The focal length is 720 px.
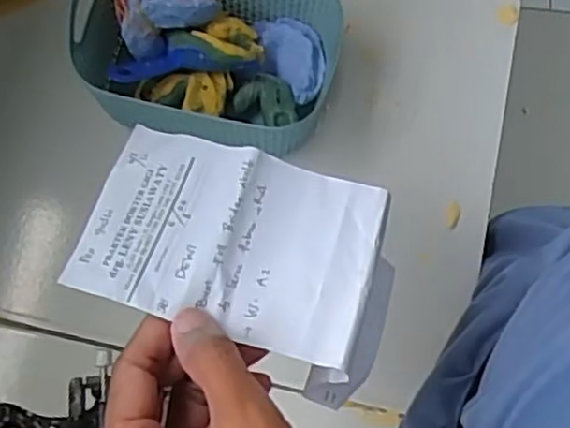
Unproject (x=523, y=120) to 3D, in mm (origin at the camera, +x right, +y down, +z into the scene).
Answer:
(479, -188, 1450)

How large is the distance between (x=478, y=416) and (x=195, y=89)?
28.3cm

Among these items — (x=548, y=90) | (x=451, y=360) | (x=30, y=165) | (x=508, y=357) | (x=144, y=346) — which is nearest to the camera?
(x=144, y=346)

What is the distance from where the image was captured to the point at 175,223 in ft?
1.016

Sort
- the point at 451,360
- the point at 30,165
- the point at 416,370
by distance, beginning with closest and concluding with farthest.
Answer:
the point at 451,360 < the point at 416,370 < the point at 30,165

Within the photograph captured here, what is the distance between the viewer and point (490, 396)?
13.78 inches

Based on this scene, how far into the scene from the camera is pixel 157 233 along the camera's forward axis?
1.010 feet

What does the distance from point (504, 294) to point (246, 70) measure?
23.0 cm

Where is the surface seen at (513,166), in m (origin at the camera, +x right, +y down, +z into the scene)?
(0.455, -0.095, 1.441)

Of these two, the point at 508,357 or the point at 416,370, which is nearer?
the point at 508,357

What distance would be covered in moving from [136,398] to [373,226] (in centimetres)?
11.9

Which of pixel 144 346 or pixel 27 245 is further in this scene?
pixel 27 245

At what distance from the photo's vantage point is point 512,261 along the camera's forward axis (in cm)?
44.1

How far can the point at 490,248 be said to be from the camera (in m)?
0.528

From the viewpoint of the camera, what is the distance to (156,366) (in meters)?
0.285

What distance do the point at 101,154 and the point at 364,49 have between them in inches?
12.57

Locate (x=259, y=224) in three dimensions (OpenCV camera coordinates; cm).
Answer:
(-1.1, 0.4, 31.2)

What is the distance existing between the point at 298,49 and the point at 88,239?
263 millimetres

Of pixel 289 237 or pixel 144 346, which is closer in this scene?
pixel 144 346

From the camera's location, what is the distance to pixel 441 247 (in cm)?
52.3

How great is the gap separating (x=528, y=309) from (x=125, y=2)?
315mm

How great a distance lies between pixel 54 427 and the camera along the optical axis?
1.290 ft

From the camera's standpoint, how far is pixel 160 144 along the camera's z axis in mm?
327
